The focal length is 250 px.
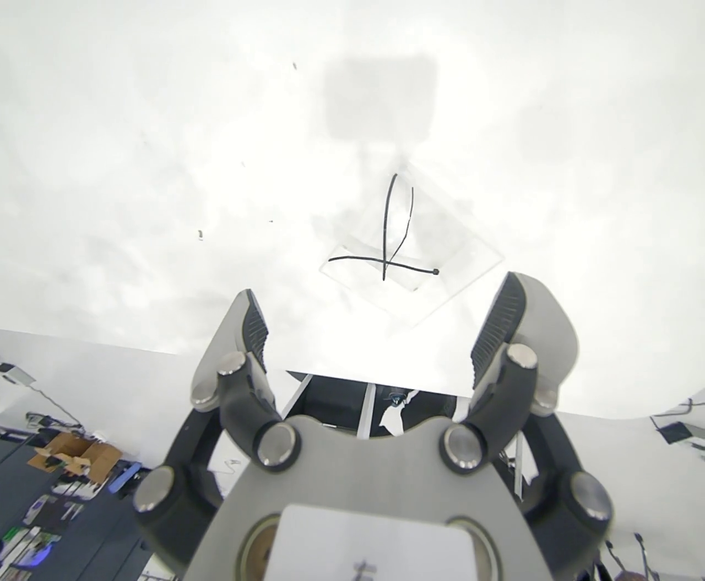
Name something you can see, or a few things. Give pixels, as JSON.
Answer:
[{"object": "clear plastic sheet", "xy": [457, 275]}]

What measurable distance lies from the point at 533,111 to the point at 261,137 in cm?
17.6

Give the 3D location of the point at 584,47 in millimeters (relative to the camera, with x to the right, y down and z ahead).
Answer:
(108, -115, 125)

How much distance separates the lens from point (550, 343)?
79mm

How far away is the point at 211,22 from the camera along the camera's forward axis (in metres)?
0.141

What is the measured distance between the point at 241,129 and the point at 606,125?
9.08 inches

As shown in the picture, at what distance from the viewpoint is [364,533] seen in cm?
4.6

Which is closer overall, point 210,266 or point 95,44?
point 95,44

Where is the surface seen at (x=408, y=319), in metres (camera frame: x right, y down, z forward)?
(0.037, 0.051, 0.259)

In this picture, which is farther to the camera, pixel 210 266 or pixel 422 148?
pixel 210 266

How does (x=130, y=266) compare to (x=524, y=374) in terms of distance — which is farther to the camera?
(x=130, y=266)

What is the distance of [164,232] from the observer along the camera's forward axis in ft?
0.773

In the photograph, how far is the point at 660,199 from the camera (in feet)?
0.526

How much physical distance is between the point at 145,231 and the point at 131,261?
55 mm

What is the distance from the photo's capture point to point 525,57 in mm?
131

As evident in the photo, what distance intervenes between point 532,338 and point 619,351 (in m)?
0.255

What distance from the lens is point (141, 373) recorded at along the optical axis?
1.879 meters

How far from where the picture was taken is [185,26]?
0.470 ft
